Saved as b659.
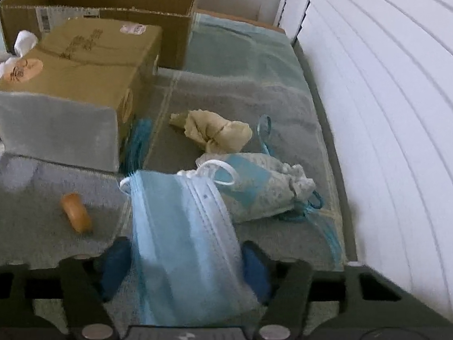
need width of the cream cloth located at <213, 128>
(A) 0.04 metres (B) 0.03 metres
B
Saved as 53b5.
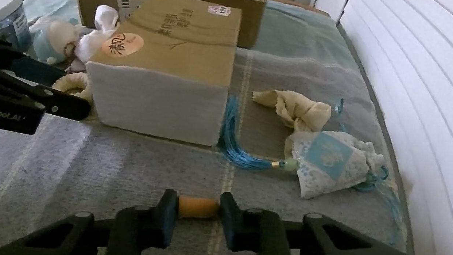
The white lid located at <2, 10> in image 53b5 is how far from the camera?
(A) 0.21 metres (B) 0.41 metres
A
